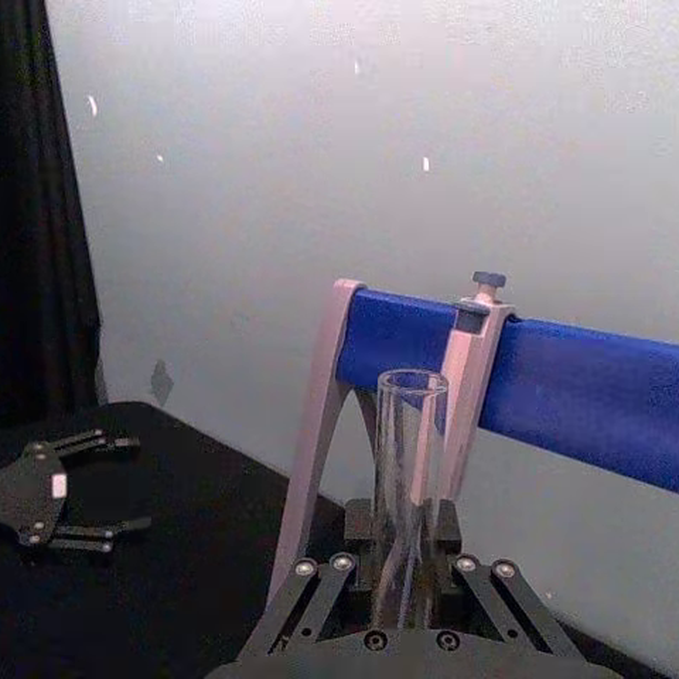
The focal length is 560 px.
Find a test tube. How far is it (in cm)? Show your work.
Location: (401, 434)
Opposite edges: (374, 497), (438, 500)
Apparent size = √((438 − 374)² + (500 − 497)²) = 64 px
Actual size ≈ 1.6 cm
Depth = focal length × actual size / apparent size = 560 × 1.6 / 64 = 14.0 cm
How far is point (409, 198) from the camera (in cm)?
49.2
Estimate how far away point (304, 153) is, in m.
0.567
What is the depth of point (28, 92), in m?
0.861
